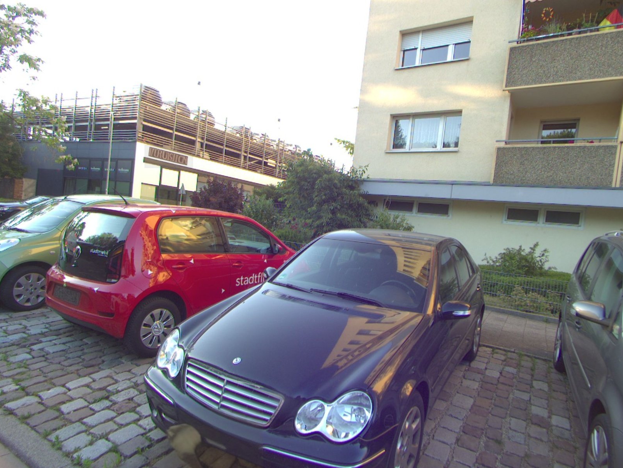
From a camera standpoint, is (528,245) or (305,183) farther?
(305,183)

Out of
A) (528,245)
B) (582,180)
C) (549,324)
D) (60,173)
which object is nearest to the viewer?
(549,324)

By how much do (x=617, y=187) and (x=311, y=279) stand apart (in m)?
9.58

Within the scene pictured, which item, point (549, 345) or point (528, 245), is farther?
point (528, 245)

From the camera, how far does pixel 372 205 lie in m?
13.8

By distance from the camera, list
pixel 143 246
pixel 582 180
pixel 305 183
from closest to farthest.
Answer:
pixel 143 246
pixel 582 180
pixel 305 183

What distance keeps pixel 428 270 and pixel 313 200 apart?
10530 mm

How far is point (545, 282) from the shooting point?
8.37 m

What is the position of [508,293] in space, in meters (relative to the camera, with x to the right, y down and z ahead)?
(4.34, 1.25, 8.35)

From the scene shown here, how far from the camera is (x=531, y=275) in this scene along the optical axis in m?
9.06

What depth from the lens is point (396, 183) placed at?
1243cm

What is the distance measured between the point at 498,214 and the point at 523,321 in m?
5.48

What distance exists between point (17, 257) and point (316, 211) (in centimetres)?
863

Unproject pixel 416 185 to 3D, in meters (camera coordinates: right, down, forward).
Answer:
(3.30, -1.46, 12.06)

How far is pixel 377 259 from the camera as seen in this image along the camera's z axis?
3.43 meters

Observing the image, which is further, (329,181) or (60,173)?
(60,173)

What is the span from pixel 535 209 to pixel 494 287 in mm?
3706

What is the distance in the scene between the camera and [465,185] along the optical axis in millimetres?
11197

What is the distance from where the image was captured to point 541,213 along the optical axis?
1078 centimetres

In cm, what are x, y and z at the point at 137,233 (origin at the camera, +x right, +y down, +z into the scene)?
(-171, -1, 381)

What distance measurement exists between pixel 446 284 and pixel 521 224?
9.36 metres

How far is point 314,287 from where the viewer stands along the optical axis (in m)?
3.52

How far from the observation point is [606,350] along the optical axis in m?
2.54
